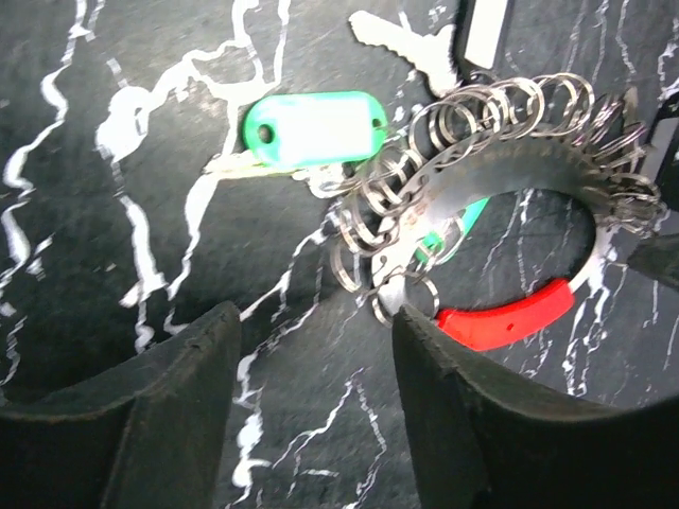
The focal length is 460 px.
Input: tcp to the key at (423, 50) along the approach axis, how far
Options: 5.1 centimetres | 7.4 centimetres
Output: 7.4 centimetres
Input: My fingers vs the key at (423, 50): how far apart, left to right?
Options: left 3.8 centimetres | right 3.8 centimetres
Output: right 3.8 centimetres
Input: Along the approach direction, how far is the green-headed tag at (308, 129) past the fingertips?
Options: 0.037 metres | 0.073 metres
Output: 0.037 metres
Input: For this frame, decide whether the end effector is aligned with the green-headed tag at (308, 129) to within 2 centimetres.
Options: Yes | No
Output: No
